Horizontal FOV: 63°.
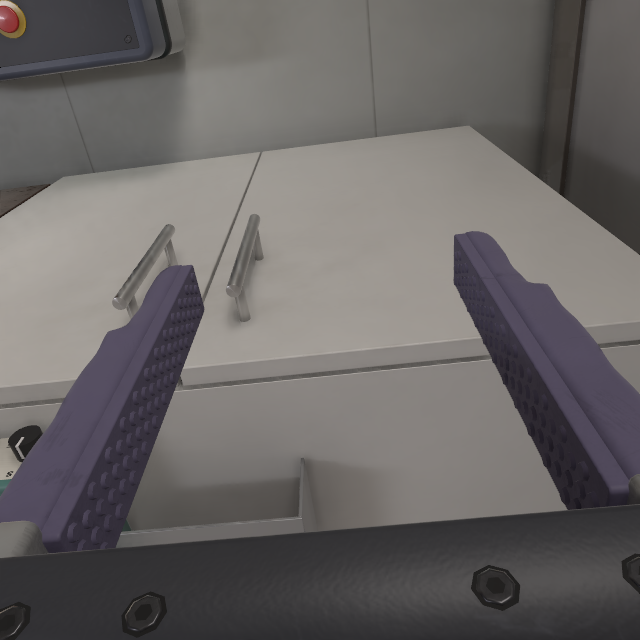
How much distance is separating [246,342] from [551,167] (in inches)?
34.90

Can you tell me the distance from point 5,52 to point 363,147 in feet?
1.88

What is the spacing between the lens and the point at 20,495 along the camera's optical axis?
0.09 metres

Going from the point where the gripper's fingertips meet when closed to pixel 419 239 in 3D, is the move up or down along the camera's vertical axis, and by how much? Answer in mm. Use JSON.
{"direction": "up", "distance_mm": 70}

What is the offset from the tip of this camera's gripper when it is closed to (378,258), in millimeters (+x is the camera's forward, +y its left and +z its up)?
(361, -57, 47)

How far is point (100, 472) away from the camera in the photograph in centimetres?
9.4

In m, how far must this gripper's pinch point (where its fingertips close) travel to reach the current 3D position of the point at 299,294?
0.32

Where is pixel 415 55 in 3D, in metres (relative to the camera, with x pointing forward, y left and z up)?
(1.009, -0.183, 0.507)

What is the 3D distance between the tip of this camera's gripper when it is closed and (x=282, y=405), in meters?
0.27

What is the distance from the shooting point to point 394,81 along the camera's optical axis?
3.385 feet

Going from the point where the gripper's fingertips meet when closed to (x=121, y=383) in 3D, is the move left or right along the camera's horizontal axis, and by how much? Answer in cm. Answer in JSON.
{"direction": "left", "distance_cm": 4.4}

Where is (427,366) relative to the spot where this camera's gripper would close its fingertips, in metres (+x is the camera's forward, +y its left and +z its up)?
(0.232, -0.080, -0.050)

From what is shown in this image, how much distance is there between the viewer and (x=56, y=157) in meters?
1.10

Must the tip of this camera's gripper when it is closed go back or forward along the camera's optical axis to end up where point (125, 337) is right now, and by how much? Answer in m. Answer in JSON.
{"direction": "back", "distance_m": 0.039}

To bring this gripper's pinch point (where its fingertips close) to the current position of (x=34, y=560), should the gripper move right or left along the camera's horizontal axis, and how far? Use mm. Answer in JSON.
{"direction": "left", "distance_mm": 36}

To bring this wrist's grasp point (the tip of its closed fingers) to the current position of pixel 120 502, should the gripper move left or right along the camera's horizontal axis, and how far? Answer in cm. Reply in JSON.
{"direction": "left", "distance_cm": 4.0}

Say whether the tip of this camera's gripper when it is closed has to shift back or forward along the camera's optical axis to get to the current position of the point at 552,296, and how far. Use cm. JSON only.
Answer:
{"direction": "back", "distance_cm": 4.6}

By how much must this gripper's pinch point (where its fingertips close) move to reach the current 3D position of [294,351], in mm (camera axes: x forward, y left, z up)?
(234, 21, -39)

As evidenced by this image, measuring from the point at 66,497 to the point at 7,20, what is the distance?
0.89 meters

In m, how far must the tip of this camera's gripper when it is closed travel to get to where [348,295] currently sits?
0.30
